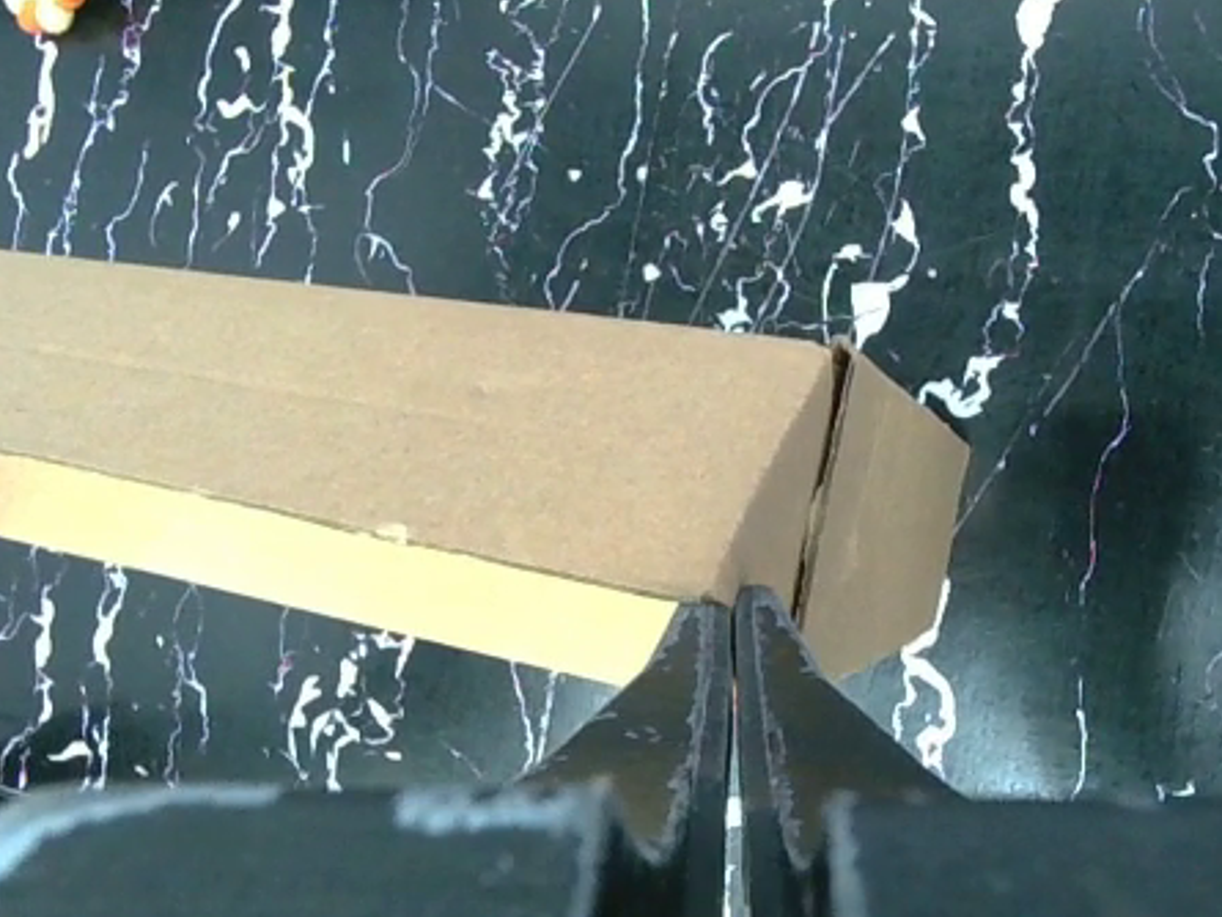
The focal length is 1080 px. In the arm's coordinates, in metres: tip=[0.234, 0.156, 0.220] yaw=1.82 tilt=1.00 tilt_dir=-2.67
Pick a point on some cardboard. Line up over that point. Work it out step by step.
Cardboard: at (509, 481)
Going straight down, the gripper lands at: (848, 592)
Offset right in the image ~ -0.033 m
Offset up in the image ~ 0.019 m
Image right, in the arm's axes = (cos(yaw), sin(yaw)) = (cos(1.82), sin(1.82)) = (-0.247, 0.969)
Image up, in the arm's axes = (-sin(yaw), cos(yaw)) = (-0.969, -0.247)
Move = offset right * image right + offset up * image up = -0.033 * (-0.247, 0.969) + 0.019 * (-0.969, -0.247) = (-0.010, -0.037) m
Goal = tip + move = (0.234, 0.156) + (-0.010, -0.037) = (0.224, 0.119) m
Length of the move = sqrt((-0.010)**2 + (-0.037)**2) = 0.038 m
Already lined up (within 0.02 m)? 0.038 >= 0.02, so no
